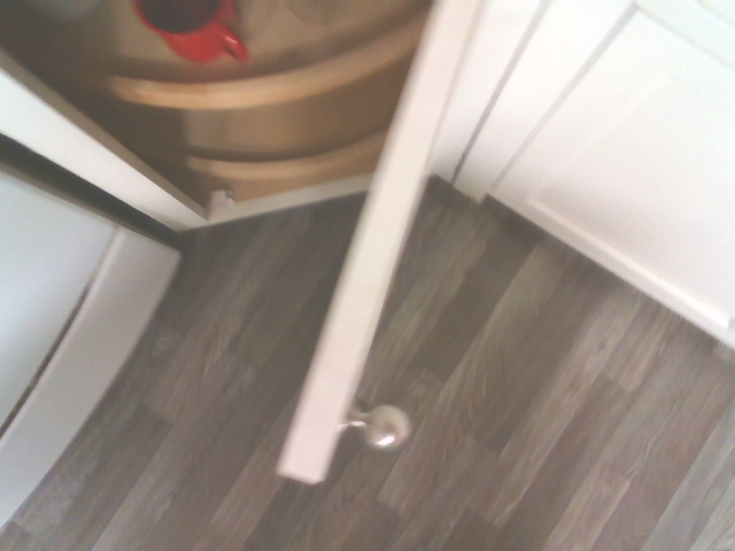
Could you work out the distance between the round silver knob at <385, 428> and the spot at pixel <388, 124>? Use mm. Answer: Best guess: 685 mm.
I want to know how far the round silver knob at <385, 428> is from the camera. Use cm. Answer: 34.5 cm from the camera.
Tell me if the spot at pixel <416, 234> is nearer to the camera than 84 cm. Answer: No
